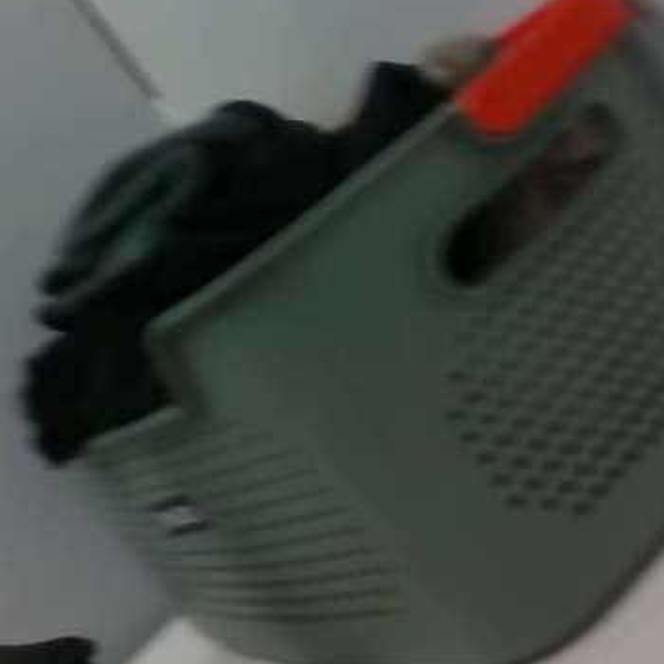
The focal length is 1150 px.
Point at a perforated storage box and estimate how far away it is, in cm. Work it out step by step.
Pixel: (413, 466)
Edges: (319, 205), (628, 580)
Span in the image = √((628 - 319)² + (580 - 205)²) = 486 px
Actual span ≈ 19.8 cm
Distance = focal length × actual span / span in the image = 1150 × 19.8 / 486 = 46.9 cm
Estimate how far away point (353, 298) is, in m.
0.440
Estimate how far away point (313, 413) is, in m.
0.443
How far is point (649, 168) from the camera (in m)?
0.509
